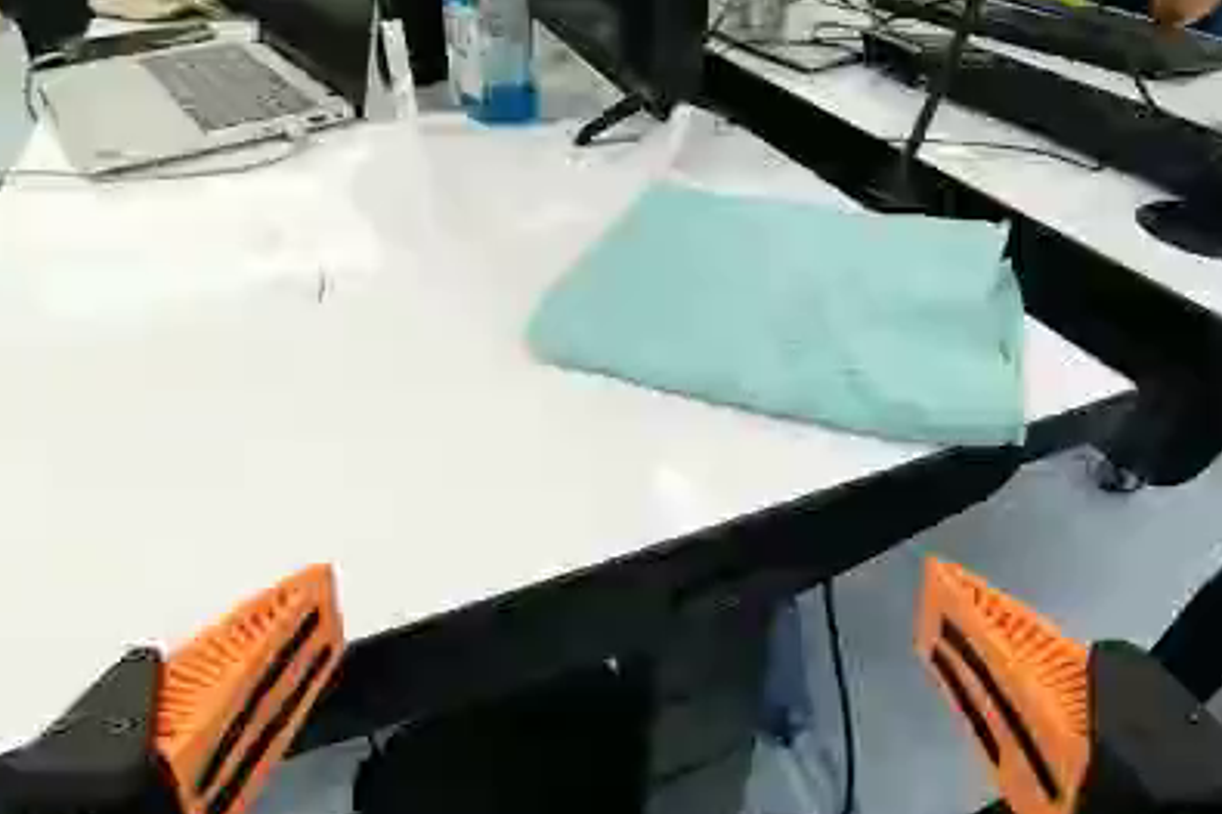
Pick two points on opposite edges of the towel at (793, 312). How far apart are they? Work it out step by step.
Actual span ≈ 26.2 cm
Edge pixels: (557, 281), (1021, 342)
Span in pixels = √((1021 − 557)² + (342 − 281)²) = 468 px
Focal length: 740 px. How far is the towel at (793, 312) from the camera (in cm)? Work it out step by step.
Depth = focal length × actual span ÷ span in pixels = 740 × 26.2 ÷ 468 = 41.4 cm
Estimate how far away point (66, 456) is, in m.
0.332
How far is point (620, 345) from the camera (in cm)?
39.7
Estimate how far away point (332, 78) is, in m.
0.703
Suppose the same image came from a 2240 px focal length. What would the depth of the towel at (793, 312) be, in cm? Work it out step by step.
Depth = focal length × actual span ÷ span in pixels = 2240 × 26.2 ÷ 468 = 125.4 cm
